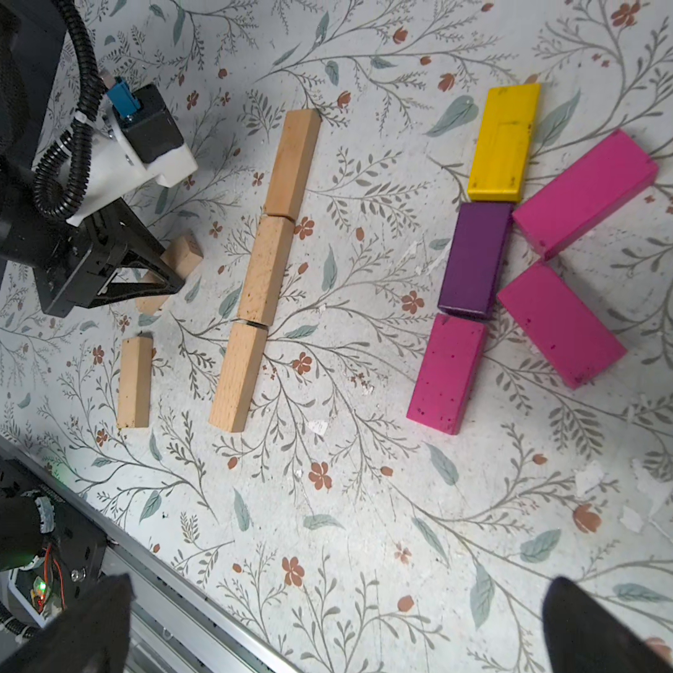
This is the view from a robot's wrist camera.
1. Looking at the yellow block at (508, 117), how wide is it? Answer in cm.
Around 2.8 cm across.
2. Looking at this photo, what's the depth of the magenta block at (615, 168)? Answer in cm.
Roughly 20.7 cm.
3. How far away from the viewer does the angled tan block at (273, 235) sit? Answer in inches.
About 12.2 in.
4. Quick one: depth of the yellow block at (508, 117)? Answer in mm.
Maybe 236 mm.
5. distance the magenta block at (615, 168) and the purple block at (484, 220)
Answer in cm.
Just about 6.5 cm.
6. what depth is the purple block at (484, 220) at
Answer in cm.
I'd say 23.7 cm.
